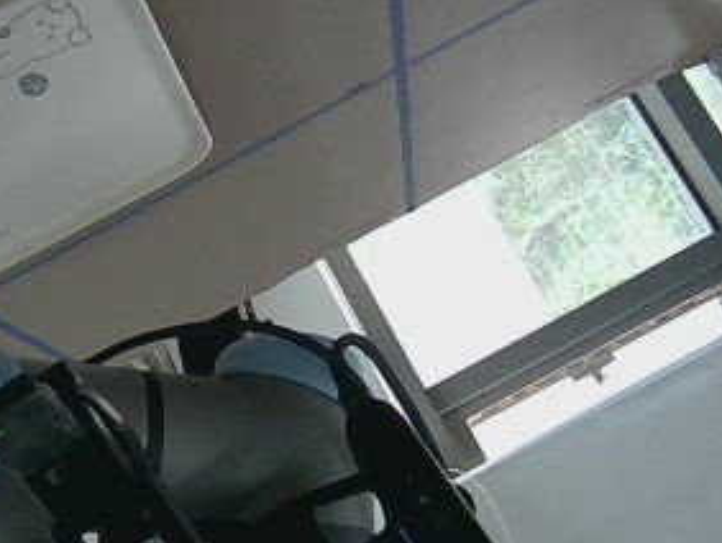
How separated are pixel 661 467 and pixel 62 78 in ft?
6.396

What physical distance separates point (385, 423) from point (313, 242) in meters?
0.835

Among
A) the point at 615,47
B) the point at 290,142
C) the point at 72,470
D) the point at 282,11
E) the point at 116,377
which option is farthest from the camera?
the point at 615,47

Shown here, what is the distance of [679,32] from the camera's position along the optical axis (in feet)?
4.017

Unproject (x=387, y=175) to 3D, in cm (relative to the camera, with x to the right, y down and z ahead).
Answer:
(2.6, -9.4, 118.2)

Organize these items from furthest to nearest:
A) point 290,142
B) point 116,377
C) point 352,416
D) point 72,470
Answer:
point 290,142 → point 116,377 → point 352,416 → point 72,470

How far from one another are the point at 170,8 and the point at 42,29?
3.30 inches

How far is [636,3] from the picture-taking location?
1084 mm

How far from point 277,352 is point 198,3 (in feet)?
0.941

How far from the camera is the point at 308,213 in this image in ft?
3.818

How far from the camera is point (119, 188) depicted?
88.3 centimetres

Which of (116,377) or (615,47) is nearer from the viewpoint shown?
(116,377)

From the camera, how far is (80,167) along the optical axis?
82.3 centimetres

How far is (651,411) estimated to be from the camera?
7.990ft

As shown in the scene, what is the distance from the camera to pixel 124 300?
3.686 ft

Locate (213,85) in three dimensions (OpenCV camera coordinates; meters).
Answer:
(-0.101, -0.127, 0.817)

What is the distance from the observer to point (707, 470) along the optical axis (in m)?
2.406

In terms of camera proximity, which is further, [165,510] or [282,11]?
[282,11]

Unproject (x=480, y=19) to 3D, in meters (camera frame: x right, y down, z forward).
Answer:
(0.092, -0.195, 0.940)

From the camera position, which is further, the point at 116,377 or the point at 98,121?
the point at 98,121

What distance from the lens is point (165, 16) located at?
0.709 metres

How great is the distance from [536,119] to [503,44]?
242mm

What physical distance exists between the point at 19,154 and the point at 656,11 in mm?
639
